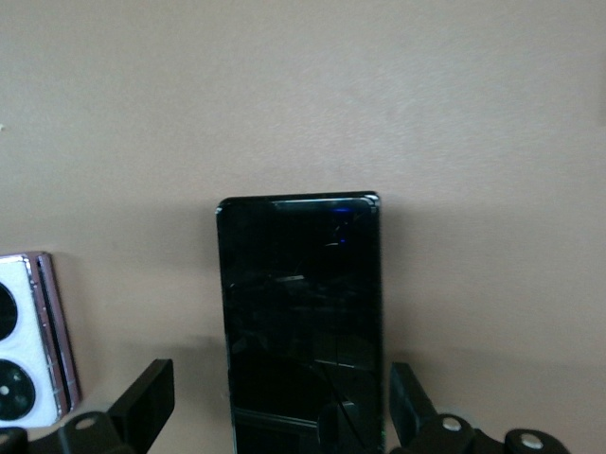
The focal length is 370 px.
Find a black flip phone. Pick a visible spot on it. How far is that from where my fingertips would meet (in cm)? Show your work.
Where the fingertips would meet: at (282, 369), depth ≈ 16.4 cm
Black flip phone: at (299, 255), depth ≈ 15.4 cm
Forward = object depth − fingertip depth = 15.4 − 16.4 = -1.0 cm
Right of the fingertips ≈ 0.8 cm
Down from the fingertips ≈ -5.2 cm
Total distance = √(forward² + right² + down²) = √((-1.0)² + 0.8² + (-5.2)²) = 5.4 cm
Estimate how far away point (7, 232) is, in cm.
18.2
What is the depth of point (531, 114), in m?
0.150
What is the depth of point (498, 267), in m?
0.159
